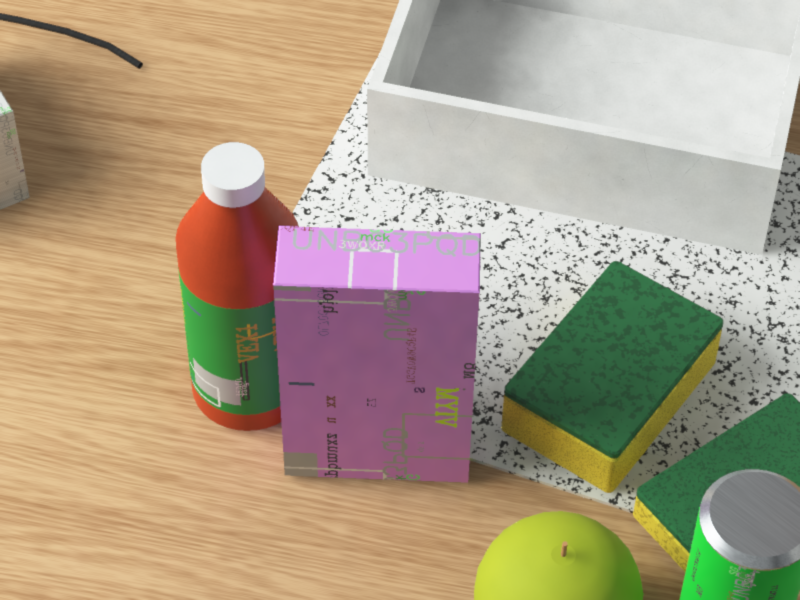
From the viewpoint of this photo, the bottle near column 232, row 289 is 1074 mm away.
The sponge near column 611, row 375 sits 1146 mm from the camera.
Along the camera's viewing axis, the spot at pixel column 314, row 251 is 1036 mm out.
In camera coordinates, the box near column 376, row 351 has a depth of 1062 mm.
The distance separating the spot at pixel column 170, row 254 and the sponge near column 611, row 375 is roughly 269 mm.
The distance from the camera to the spot at pixel column 422, row 39 is 1331 mm.
Taking depth into account, the bottle near column 232, row 289 and the box near column 376, row 351 are 77 mm apart.
From the lens, the spot at pixel column 144, row 115 is about 1312 mm away.
